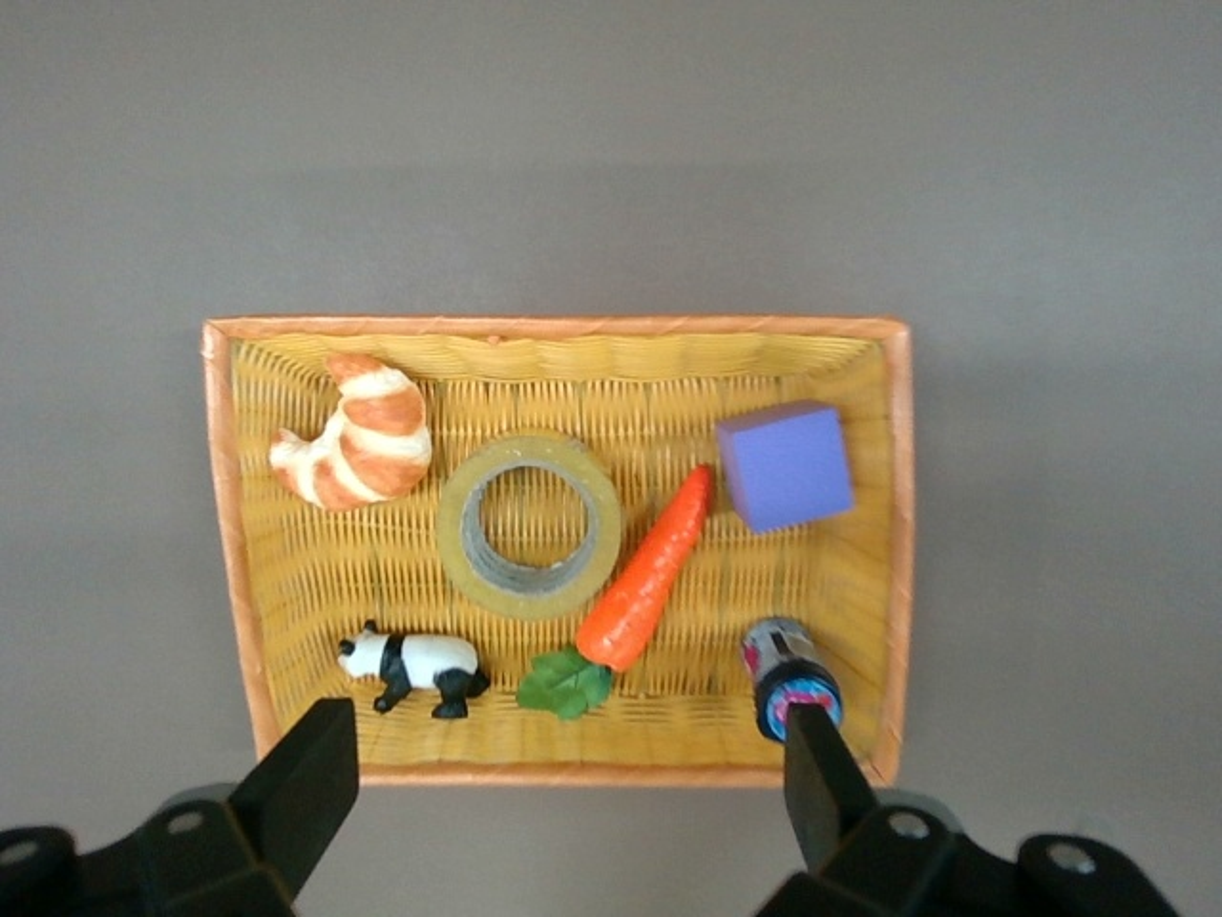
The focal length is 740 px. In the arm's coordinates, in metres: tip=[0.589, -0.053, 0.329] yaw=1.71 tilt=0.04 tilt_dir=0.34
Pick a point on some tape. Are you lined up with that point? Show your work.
Tape: at (516, 591)
Going straight down, the gripper lands at: (595, 512)
Offset right in the picture ≈ -0.049 m
Offset up in the picture ≈ -0.048 m
Picture right, in the arm's axes = (cos(yaw), sin(yaw)) = (cos(1.71), sin(1.71)) = (-0.139, 0.990)
Picture up, in the arm's axes = (-sin(yaw), cos(yaw)) = (-0.990, -0.139)
Move = offset right × picture right + offset up × picture up = -0.049 × (-0.139, 0.990) + (-0.048) × (-0.990, -0.139) = (0.054, -0.042) m
Target = tip + move = (0.589, -0.053) + (0.054, -0.042) = (0.643, -0.095) m
Distance to move = √(0.054² + (-0.042)²) = 0.068 m
Lined up (within 0.02 m)? 0.068 ≥ 0.02, so no
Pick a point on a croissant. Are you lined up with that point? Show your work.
Croissant: at (371, 453)
Going straight down, the gripper lands at: (595, 512)
Offset right in the picture ≈ -0.129 m
Offset up in the picture ≈ 0.038 m
Picture right, in the arm's axes = (cos(yaw), sin(yaw)) = (cos(1.71), sin(1.71)) = (-0.139, 0.990)
Picture up, in the arm's axes = (-sin(yaw), cos(yaw)) = (-0.990, -0.139)
Move = offset right × picture right + offset up × picture up = -0.129 × (-0.139, 0.990) + 0.038 × (-0.990, -0.139) = (-0.020, -0.133) m
Target = tip + move = (0.589, -0.053) + (-0.020, -0.133) = (0.569, -0.186) m
Distance to move = √((-0.020)² + (-0.133)²) = 0.134 m
Lined up (within 0.02 m)? 0.134 ≥ 0.02, so no
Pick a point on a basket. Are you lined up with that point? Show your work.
Basket: at (634, 386)
Going straight down, the gripper lands at: (595, 512)
Offset right in the picture ≈ 0.025 m
Offset up in the picture ≈ 0.072 m
Picture right, in the arm's axes = (cos(yaw), sin(yaw)) = (cos(1.71), sin(1.71)) = (-0.139, 0.990)
Picture up, in the arm's axes = (-sin(yaw), cos(yaw)) = (-0.990, -0.139)
Move = offset right × picture right + offset up × picture up = 0.025 × (-0.139, 0.990) + 0.072 × (-0.990, -0.139) = (-0.075, 0.015) m
Target = tip + move = (0.589, -0.053) + (-0.075, 0.015) = (0.514, -0.038) m
Distance to move = √((-0.075)² + 0.015²) = 0.076 m
Lined up (within 0.02 m)? 0.076 ≥ 0.02, so no
